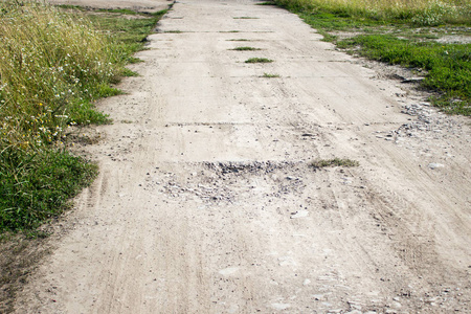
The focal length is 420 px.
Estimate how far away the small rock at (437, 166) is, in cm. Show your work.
Endpoints: (427, 166), (444, 165)
True size ≈ 17.1 cm
Apparent size = √((444 - 427)² + (166 - 165)²) = 17 px
Distance from the camera = focal length · true size / apparent size = 420 · 17.1 / 17 = 422.5 cm
